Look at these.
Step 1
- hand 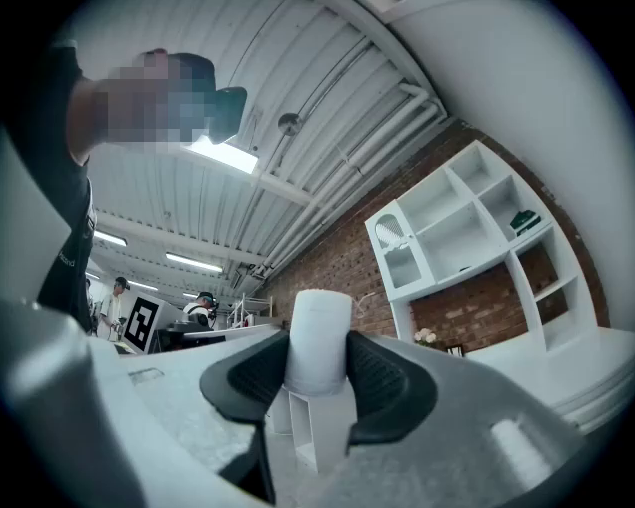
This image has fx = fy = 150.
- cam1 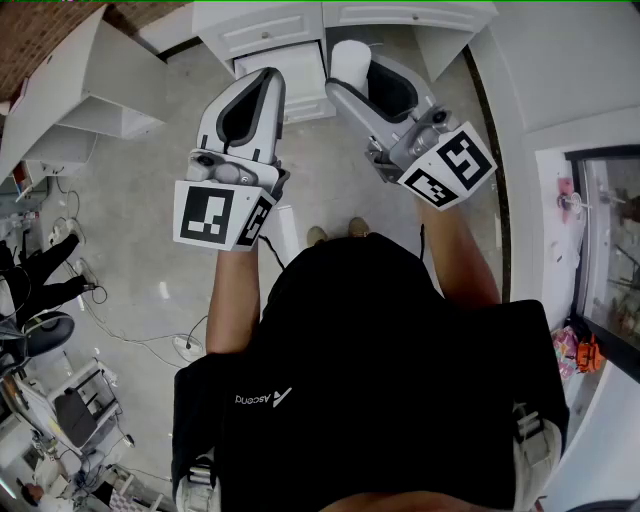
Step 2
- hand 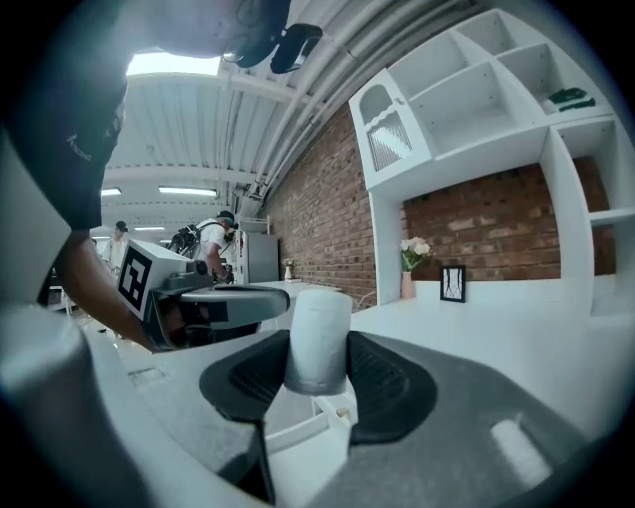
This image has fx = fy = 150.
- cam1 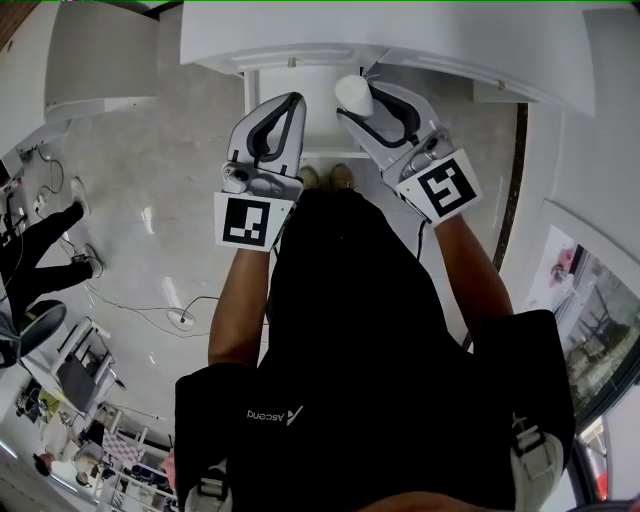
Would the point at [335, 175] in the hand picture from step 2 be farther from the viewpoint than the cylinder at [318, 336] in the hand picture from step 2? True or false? true
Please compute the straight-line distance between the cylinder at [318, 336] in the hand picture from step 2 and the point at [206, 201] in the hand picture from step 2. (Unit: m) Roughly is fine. Measured in 3D, the distance from the cylinder at [318, 336] in the hand picture from step 2 to the point at [206, 201] in the hand picture from step 2 is 5.2 m.
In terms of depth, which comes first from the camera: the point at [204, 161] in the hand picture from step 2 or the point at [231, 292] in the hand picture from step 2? For the point at [204, 161] in the hand picture from step 2 versus the point at [231, 292] in the hand picture from step 2, closer to the camera is the point at [231, 292] in the hand picture from step 2.
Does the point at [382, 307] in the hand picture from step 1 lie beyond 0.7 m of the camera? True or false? true
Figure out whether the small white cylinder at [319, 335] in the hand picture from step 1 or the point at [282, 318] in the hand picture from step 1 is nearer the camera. In the depth comparison of the point at [282, 318] in the hand picture from step 1 and the small white cylinder at [319, 335] in the hand picture from step 1, the closer one is the small white cylinder at [319, 335] in the hand picture from step 1.
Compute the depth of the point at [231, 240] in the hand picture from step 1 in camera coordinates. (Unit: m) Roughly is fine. The camera sees the point at [231, 240] in the hand picture from step 1 at a depth of 2.9 m.
